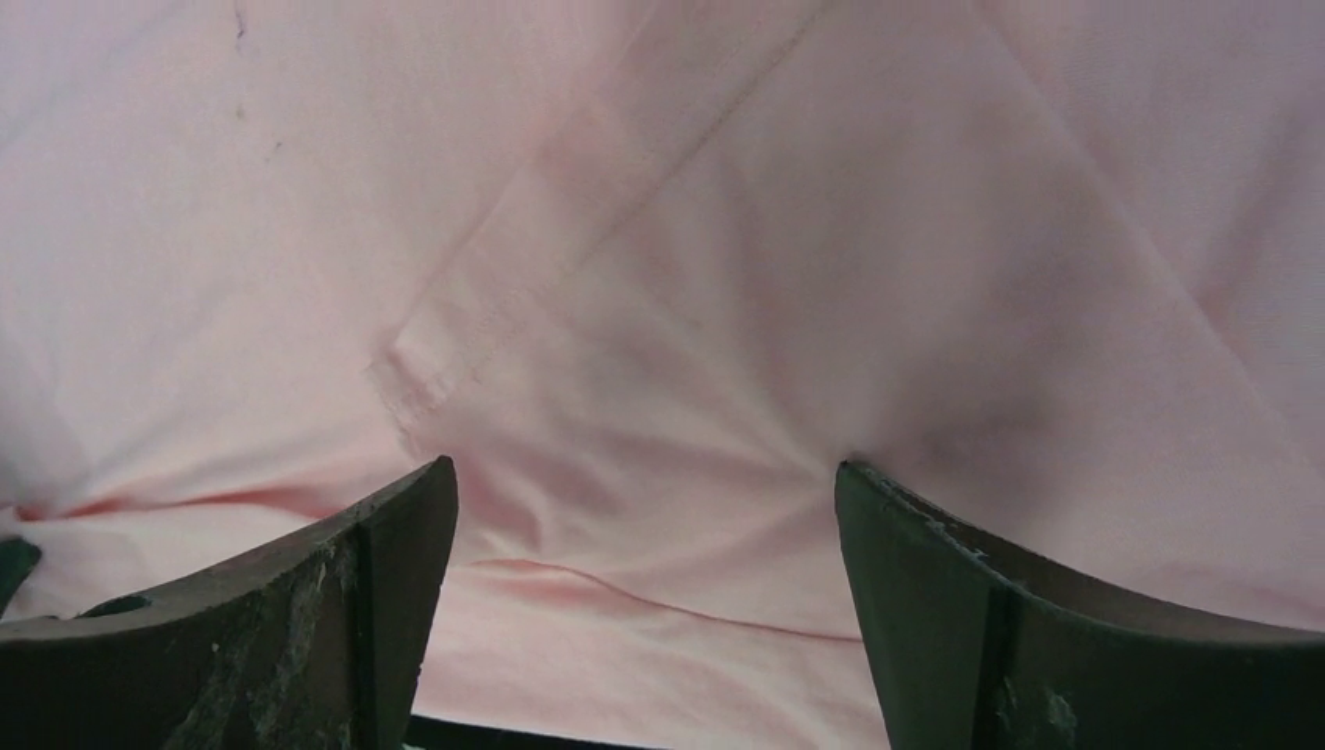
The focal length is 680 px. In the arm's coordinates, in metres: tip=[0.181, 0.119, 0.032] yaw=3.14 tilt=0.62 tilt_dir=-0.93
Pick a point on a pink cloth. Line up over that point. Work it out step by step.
Pink cloth: at (641, 250)
Going straight down, the gripper lands at: (679, 433)
Gap right in the image ~ -0.010 m
Gap up in the image ~ 0.044 m
Image right, in the arm's axes = (cos(yaw), sin(yaw)) = (cos(3.14), sin(3.14)) = (-1.000, 0.002)
Image up, in the arm's axes = (-sin(yaw), cos(yaw)) = (-0.002, -1.000)
Move = gap right * image right + gap up * image up = -0.010 * (-1.000, 0.002) + 0.044 * (-0.002, -1.000) = (0.010, -0.044) m
Target = tip + move = (0.181, 0.119) + (0.010, -0.044) = (0.191, 0.075) m
Length of the move = sqrt(0.010**2 + (-0.044)**2) = 0.045 m
Lined up before the move (within 0.02 m)? 0.045 >= 0.02, so no
